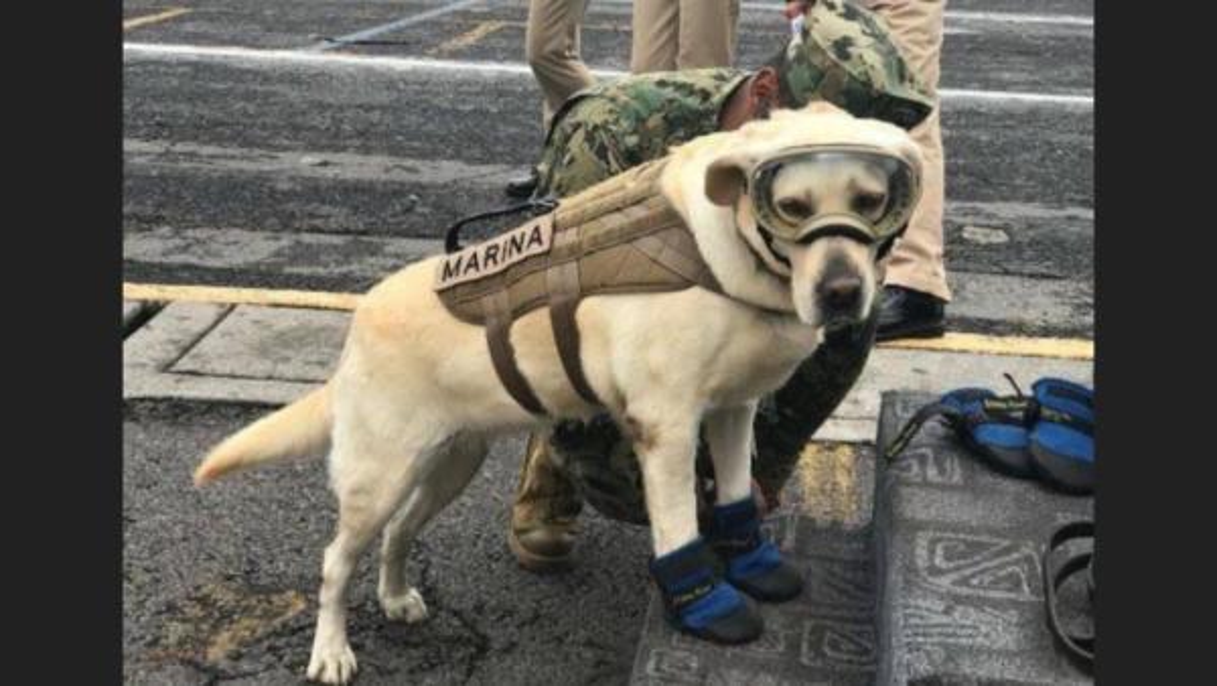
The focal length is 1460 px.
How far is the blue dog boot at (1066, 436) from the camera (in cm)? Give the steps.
Opposite edges: (1062, 378), (1063, 490)
True size ~ 22.6 cm
Size in the image = sqrt((1063 - 1062)**2 + (490 - 378)**2) = 112 px
Depth = focal length * true size / size in the image = 1460 * 22.6 / 112 = 294.6 cm
